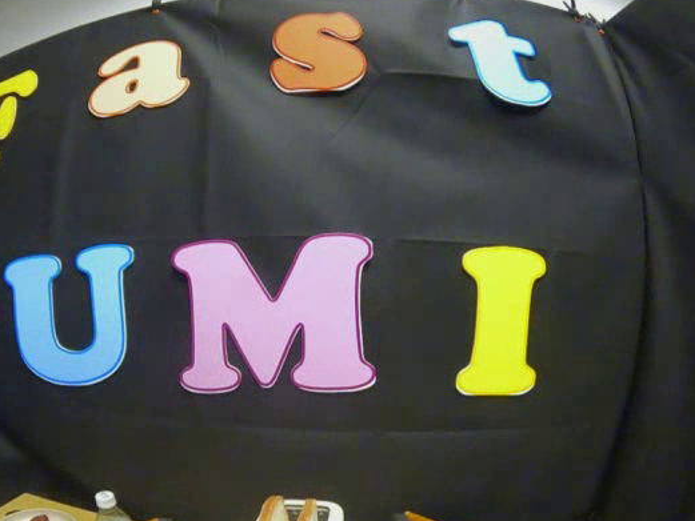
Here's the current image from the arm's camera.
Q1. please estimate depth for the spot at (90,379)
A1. 0.732 meters, roughly.

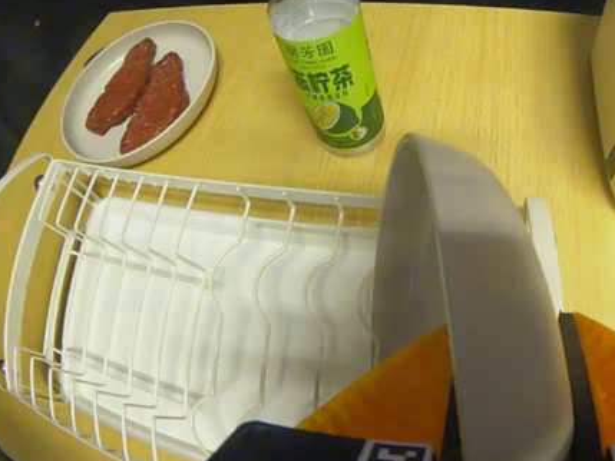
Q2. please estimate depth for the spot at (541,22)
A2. 0.392 meters, roughly.

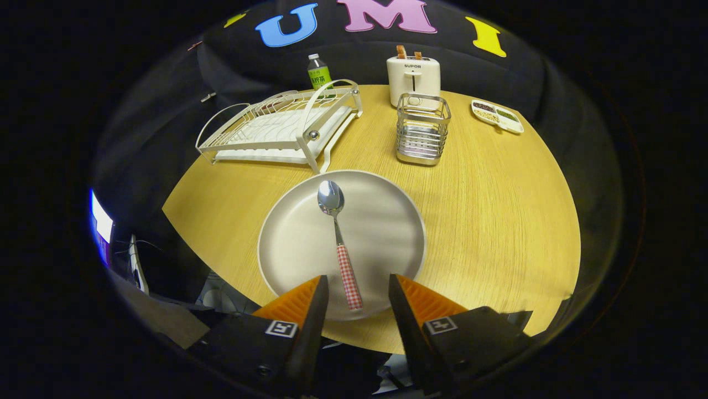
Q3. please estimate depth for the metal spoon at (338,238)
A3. 0.212 meters, roughly.

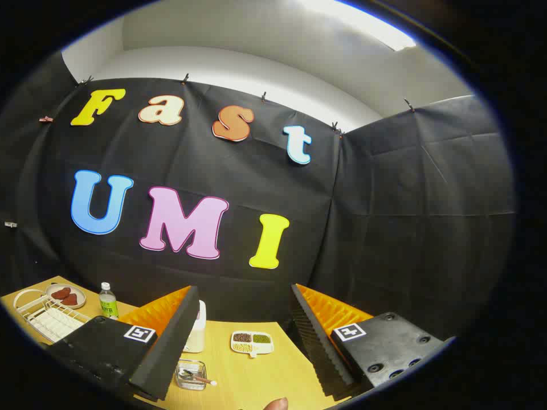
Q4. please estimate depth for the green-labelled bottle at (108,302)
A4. 0.318 meters, roughly.

